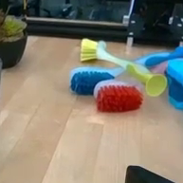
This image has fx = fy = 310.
please estimate depth for the surface at (x=25, y=159)
[mm] Roughly is fine. Answer in JSON.

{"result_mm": 334}

please estimate depth for the surface at (x=3, y=51)
[mm] Roughly is fine. Answer in JSON.

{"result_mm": 540}

please estimate depth for the surface at (x=21, y=140)
[mm] Roughly is fine. Answer in JSON.

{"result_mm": 367}

